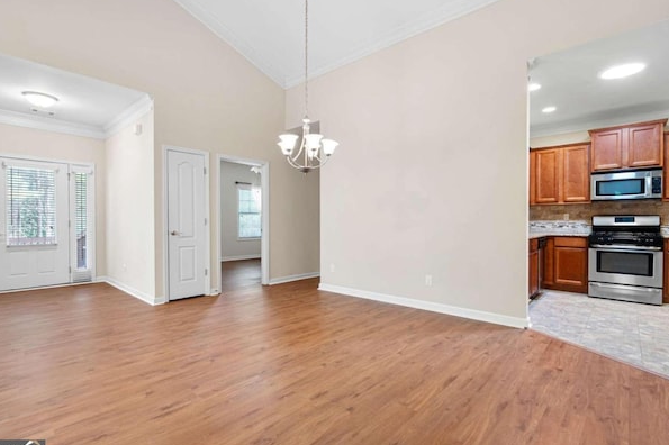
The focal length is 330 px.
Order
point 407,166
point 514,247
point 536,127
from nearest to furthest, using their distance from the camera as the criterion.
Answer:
point 514,247 → point 407,166 → point 536,127

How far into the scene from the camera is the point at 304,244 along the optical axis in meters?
6.80

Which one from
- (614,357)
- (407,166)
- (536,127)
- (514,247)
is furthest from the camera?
(536,127)

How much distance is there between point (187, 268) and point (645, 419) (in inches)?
204

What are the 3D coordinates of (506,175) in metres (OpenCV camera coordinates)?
(1.92, -0.52, 3.67)

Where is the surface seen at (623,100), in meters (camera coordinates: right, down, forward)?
(4.13, -1.74, 4.70)

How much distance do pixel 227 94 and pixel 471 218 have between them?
4269mm

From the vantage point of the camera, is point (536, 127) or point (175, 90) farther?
point (536, 127)

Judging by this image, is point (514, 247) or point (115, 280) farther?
point (115, 280)

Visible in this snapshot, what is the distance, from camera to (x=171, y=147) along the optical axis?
4817mm

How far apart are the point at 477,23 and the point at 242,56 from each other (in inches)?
146

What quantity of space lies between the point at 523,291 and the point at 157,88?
537 centimetres

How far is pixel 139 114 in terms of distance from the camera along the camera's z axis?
503 cm

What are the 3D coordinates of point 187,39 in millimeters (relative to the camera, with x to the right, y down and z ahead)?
(-2193, -2718, 4909)

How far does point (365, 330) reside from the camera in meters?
3.57

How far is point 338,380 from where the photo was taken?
2484 millimetres

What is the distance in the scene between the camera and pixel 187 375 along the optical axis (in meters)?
2.57

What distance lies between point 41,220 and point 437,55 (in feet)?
23.0

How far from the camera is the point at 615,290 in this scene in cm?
489

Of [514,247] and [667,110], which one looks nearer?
[514,247]

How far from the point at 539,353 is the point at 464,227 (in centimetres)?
155

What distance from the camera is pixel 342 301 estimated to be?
15.8 feet

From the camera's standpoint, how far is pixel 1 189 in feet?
17.8
